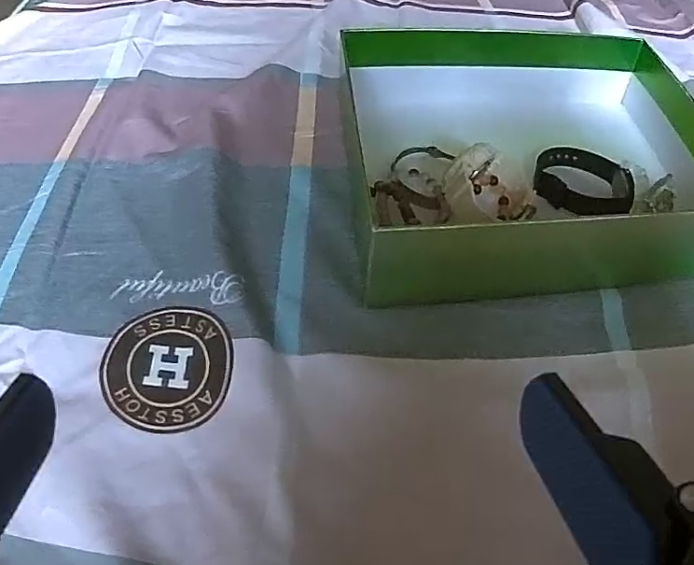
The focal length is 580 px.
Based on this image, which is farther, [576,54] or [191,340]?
[576,54]

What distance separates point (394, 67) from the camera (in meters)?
0.43

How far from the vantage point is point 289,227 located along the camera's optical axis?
380 millimetres

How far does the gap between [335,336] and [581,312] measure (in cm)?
15.7

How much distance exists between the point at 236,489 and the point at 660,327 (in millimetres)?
279

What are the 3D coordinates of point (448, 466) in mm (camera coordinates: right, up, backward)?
(54, -97, -288)

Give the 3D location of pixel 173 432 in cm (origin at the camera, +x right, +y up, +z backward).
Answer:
(-9.0, -8.2, -29.0)

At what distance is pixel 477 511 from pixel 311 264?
0.595 feet

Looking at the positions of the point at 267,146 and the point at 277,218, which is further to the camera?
the point at 267,146

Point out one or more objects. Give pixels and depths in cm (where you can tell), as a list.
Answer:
- black band (582, 182)
- green box (557, 261): 32.3 cm

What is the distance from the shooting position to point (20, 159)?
413 mm

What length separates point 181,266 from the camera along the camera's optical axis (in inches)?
13.98

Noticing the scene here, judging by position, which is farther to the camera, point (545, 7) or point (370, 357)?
point (545, 7)

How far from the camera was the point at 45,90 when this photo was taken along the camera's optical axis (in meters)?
0.47

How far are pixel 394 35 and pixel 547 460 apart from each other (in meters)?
0.38

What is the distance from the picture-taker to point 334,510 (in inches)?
10.69

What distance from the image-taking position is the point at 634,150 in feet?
1.45

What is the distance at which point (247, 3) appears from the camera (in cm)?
57.2
